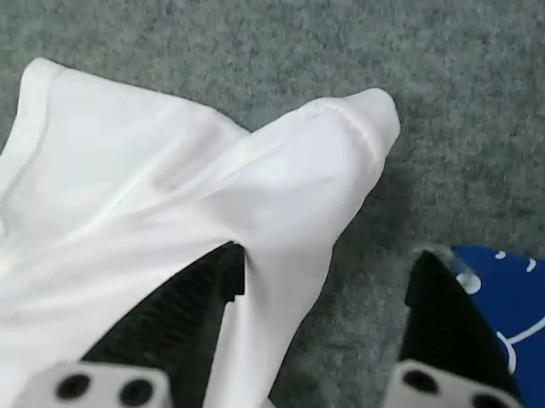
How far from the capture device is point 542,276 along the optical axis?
0.18 meters

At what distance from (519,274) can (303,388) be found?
121 millimetres

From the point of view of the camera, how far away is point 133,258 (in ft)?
0.62

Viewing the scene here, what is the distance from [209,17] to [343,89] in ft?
0.28

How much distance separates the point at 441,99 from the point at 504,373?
0.16 metres

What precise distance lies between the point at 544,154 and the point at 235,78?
0.558ft

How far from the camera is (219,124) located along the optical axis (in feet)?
0.69

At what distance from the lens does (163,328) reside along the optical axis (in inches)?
3.64

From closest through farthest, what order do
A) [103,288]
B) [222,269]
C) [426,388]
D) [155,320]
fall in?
[426,388]
[155,320]
[222,269]
[103,288]

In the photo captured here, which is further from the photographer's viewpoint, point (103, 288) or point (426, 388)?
point (103, 288)

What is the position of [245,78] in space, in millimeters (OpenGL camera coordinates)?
(-12, 66, -213)

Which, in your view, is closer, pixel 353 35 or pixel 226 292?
pixel 226 292

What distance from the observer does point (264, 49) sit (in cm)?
21.3

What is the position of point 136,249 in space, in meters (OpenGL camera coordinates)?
(-0.064, -0.025, -0.190)

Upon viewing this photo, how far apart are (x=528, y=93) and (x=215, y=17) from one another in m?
0.17

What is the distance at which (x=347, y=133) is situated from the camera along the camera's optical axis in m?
0.16

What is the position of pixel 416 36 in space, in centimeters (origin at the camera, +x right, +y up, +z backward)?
(8.1, 8.8, -21.0)

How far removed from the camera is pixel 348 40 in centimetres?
21.1

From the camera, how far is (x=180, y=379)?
80 mm

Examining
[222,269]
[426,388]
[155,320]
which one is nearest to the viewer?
[426,388]

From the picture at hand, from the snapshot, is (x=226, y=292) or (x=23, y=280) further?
(x=23, y=280)

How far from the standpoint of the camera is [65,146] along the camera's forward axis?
215 mm
